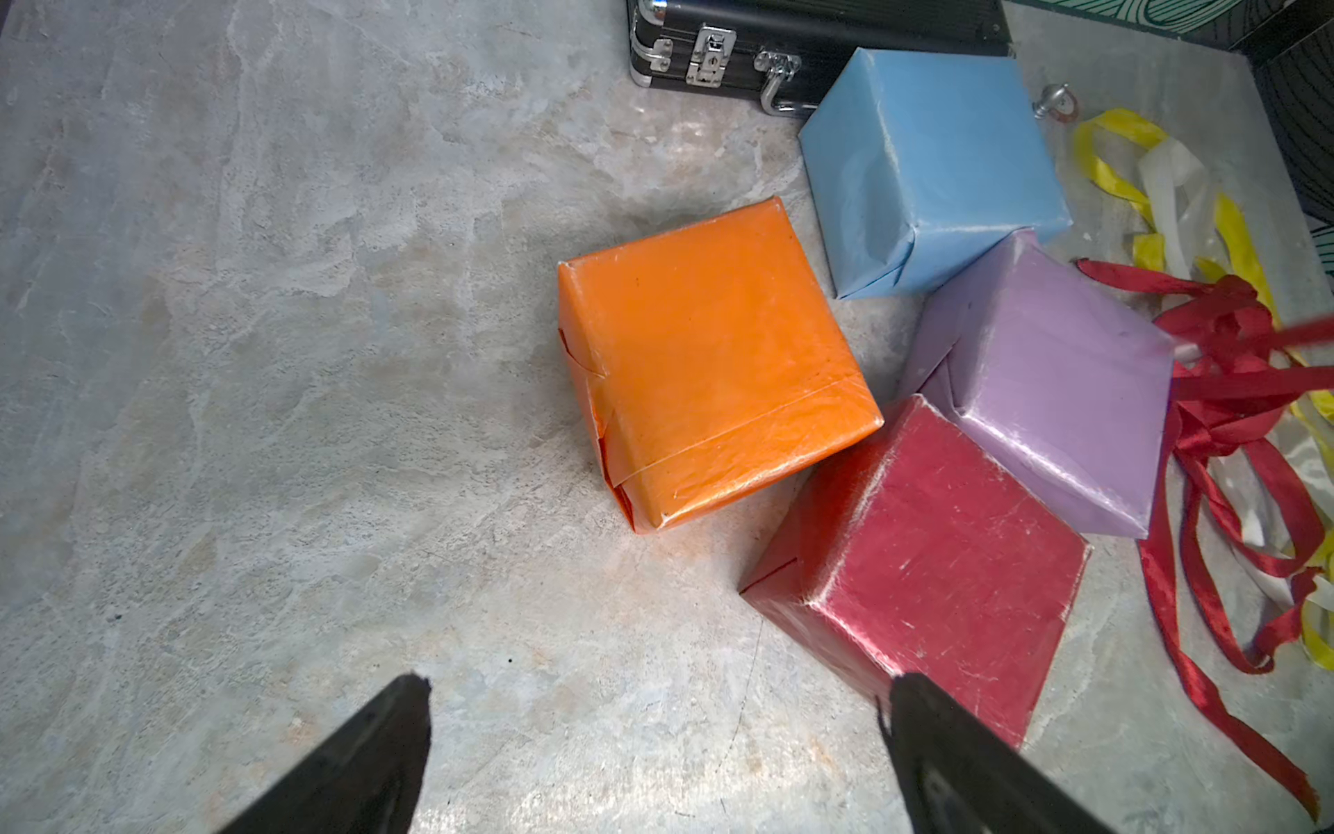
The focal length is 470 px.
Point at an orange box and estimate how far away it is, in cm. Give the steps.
Position in the image: (720, 386)
Endpoints: (663, 234), (758, 489)
Apparent span = sqrt((758 - 663)^2 + (489 - 234)^2) = 272 px
True span ≈ 13.1 cm
Depth = focal length * true span / apparent span = 470 * 13.1 / 272 = 22.6 cm
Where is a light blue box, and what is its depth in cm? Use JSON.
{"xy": [928, 163], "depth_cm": 29.3}
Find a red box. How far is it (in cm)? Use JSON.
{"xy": [919, 568], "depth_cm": 23.7}
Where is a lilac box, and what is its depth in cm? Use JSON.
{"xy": [1039, 363], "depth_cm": 27.7}
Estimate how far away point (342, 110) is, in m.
0.31
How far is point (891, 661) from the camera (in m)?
0.22
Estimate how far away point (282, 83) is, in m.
0.30
